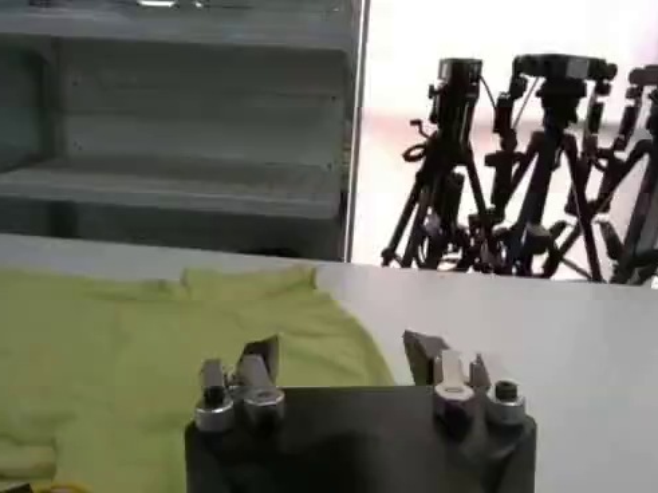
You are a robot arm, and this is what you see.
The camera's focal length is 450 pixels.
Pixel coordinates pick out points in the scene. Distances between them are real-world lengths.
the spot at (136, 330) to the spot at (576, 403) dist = 0.4m.
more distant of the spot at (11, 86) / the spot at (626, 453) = The spot at (11, 86).
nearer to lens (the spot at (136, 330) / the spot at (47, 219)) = The spot at (136, 330).
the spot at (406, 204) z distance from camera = 1.3m.
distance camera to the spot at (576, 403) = 0.3m.
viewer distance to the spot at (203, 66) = 1.3m.
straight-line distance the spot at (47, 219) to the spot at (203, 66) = 0.7m.
